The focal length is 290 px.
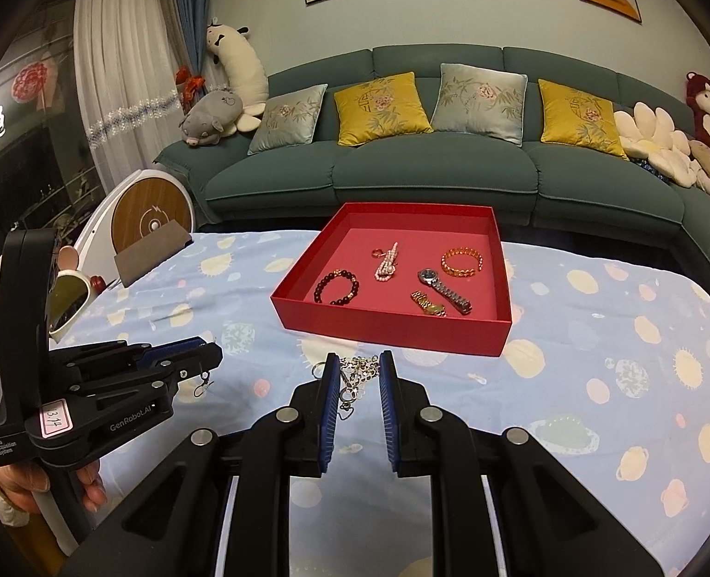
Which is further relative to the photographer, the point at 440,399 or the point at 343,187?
the point at 343,187

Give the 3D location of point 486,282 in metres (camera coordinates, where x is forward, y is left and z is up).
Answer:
(0.326, -0.162, 0.007)

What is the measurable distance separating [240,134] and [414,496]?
1.698 m

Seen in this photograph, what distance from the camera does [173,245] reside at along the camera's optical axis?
56.9 cm

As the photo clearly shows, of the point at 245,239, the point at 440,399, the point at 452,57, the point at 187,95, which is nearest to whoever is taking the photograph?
the point at 440,399

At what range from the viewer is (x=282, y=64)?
1.392 m

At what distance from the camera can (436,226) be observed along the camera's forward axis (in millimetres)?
427

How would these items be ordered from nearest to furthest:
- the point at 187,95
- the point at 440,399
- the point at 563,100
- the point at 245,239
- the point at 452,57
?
the point at 440,399, the point at 245,239, the point at 563,100, the point at 452,57, the point at 187,95

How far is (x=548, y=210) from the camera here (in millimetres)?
730

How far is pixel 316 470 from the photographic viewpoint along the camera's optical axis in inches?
2.49

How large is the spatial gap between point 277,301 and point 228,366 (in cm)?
9.4

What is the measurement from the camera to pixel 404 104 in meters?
1.062

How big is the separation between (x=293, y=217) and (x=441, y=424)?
1225 mm

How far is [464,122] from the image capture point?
99.2 centimetres

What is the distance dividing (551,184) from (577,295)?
618mm

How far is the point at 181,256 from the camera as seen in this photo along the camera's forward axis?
53.7 cm

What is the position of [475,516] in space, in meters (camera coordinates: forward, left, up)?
(0.039, -0.024, -0.045)

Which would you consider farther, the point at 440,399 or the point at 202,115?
the point at 202,115

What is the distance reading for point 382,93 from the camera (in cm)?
107.8

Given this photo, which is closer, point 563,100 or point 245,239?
point 245,239

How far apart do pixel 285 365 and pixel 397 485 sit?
0.531 feet

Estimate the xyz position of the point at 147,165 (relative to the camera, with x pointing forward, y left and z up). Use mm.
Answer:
(1218, 1220, 714)

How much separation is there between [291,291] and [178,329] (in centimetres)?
19.0
